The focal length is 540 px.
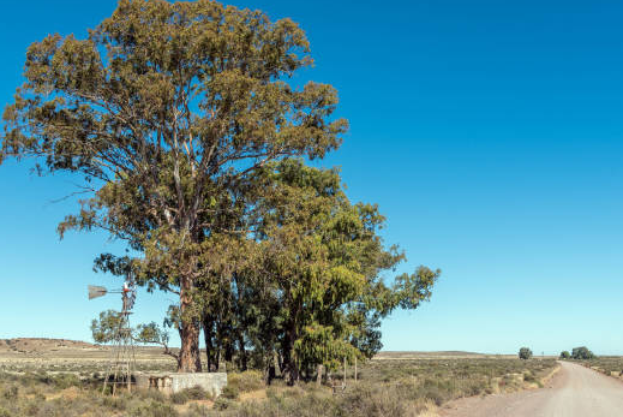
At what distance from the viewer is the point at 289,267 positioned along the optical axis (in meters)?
24.5

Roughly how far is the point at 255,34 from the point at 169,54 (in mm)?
4443

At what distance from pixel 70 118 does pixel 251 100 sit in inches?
328

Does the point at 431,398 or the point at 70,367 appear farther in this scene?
the point at 70,367

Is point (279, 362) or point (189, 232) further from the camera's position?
point (279, 362)

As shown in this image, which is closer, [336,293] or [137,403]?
[137,403]

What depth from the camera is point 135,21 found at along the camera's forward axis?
23845 millimetres

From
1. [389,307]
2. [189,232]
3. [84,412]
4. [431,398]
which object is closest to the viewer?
[84,412]

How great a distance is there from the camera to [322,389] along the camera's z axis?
25325 mm

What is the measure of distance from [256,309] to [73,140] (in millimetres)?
12079

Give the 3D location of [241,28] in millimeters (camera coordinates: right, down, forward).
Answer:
(-3200, -8288, 25236)

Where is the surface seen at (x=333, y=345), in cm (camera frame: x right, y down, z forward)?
(101, 640, 2514)

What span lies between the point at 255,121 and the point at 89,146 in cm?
784

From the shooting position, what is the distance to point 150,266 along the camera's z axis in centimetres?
2315

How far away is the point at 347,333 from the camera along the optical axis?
87.3 feet

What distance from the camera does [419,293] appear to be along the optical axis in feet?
96.4

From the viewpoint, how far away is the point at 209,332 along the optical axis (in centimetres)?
3027

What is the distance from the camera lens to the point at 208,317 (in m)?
29.7

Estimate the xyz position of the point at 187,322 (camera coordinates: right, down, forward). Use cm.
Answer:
(-542, 501, 2381)

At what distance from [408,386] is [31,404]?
1524 cm

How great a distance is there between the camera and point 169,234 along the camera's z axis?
23.3m

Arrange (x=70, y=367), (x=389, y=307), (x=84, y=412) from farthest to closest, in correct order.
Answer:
(x=70, y=367), (x=389, y=307), (x=84, y=412)

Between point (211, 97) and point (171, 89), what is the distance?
1761 millimetres
